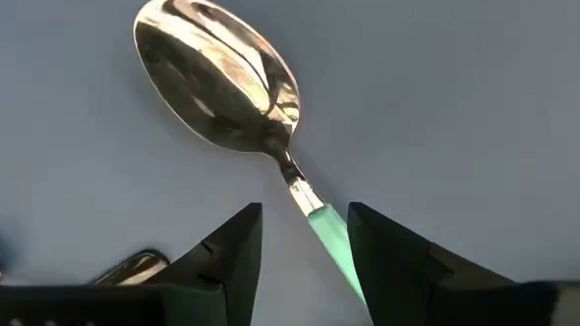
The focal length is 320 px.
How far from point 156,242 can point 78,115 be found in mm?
67

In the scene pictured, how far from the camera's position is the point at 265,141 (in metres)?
0.12

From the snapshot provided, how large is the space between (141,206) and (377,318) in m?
0.11

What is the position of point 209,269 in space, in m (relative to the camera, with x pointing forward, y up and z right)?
(0.061, -0.021, -0.016)

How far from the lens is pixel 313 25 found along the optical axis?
9.9cm

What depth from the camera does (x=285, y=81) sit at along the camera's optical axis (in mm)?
107

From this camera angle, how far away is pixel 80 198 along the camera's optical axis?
0.449 ft

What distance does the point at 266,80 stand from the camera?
107 millimetres

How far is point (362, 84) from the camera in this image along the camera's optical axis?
108 millimetres

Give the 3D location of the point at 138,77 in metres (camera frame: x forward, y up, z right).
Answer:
(0.108, 0.030, -0.052)

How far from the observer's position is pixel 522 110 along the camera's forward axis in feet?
0.36

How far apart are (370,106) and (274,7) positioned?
45 millimetres

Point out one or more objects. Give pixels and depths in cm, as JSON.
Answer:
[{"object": "teal-handled spoon", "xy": [220, 74], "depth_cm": 10.5}, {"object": "teal handle", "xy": [328, 231], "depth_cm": 13.5}]

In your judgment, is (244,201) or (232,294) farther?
(244,201)

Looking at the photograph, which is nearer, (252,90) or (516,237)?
(252,90)

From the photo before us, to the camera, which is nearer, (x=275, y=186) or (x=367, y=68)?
(x=367, y=68)

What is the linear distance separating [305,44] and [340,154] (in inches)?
1.68

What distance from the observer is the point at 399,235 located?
0.265ft
